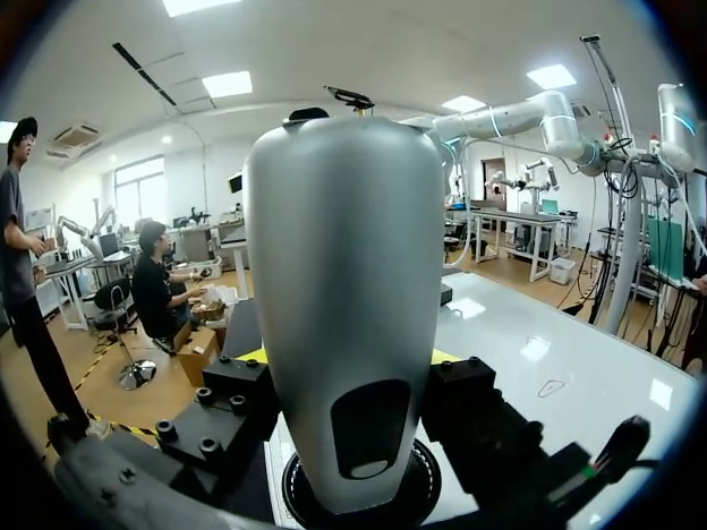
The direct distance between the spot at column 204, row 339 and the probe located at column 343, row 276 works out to 152 cm.
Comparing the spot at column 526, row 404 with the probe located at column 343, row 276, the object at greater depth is the spot at column 526, row 404.
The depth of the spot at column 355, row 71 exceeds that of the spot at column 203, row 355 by 119 cm.
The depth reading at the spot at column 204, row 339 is 120 cm.
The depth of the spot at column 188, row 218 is 355 cm.
